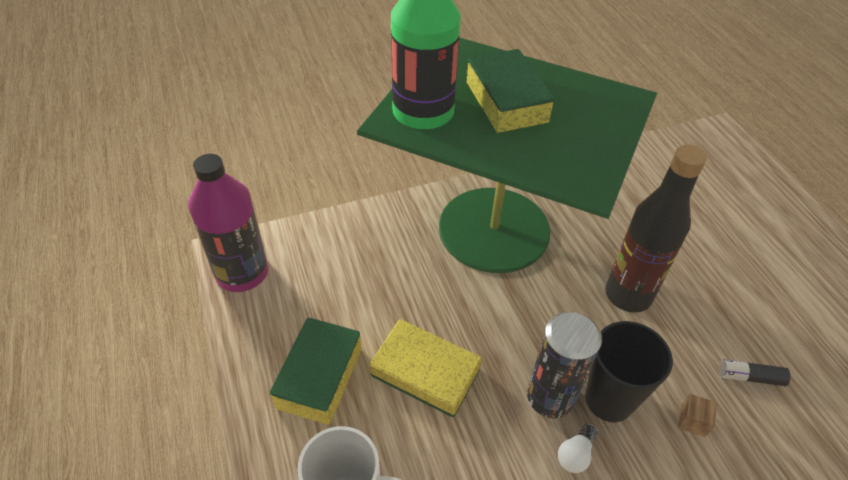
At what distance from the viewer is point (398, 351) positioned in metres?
0.72

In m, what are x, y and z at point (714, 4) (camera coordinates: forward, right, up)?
(2.552, 1.143, 0.927)

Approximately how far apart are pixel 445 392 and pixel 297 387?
15.5cm

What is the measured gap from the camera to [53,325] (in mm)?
1534

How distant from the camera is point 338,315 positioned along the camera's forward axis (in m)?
0.78

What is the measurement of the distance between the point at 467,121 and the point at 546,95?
8.8cm

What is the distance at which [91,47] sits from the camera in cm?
227.1

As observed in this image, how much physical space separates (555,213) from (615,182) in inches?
9.78

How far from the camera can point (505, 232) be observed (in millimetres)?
862

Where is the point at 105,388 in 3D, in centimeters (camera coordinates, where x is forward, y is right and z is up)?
(143.2, -70.3, -32.8)

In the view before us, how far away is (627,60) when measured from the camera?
229.1 centimetres

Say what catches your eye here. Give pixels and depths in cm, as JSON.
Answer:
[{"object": "can", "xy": [563, 363], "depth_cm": 61.1}, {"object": "battery", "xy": [754, 372], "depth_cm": 72.0}]

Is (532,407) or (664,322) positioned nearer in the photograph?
(532,407)

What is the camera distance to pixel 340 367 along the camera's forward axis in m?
0.69

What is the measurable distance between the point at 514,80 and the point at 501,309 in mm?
273

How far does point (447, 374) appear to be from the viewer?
0.70m

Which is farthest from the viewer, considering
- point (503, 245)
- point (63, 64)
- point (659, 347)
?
point (63, 64)
